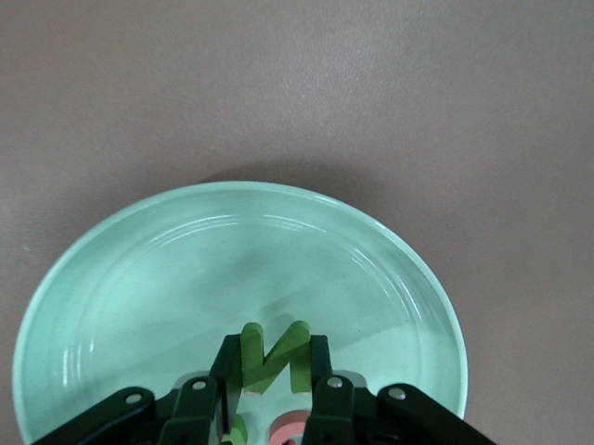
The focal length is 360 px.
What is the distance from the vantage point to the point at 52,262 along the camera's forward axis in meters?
0.168

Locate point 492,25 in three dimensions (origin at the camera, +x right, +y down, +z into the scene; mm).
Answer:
(83, -85, 152)

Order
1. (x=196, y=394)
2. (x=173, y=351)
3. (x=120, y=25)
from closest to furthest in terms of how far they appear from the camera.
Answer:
(x=196, y=394) < (x=120, y=25) < (x=173, y=351)

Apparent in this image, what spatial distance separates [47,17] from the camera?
146mm

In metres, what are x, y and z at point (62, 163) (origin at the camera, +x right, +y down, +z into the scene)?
(-0.105, -0.027, 0.159)

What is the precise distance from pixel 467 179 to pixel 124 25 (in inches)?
6.44

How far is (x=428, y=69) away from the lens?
15.5 centimetres

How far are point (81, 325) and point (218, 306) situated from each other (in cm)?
6.3

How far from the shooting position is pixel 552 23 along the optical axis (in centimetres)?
15.2

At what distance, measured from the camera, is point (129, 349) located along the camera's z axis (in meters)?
0.174

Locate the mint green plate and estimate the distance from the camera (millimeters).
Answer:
(167, 278), 167 millimeters

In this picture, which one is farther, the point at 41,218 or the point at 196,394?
the point at 41,218

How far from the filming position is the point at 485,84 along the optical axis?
157 mm

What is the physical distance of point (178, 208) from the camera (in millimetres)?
147

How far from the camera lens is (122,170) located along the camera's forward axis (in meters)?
0.160

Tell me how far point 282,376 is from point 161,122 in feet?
0.438

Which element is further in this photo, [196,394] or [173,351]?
[173,351]

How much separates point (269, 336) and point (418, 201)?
9.6 centimetres
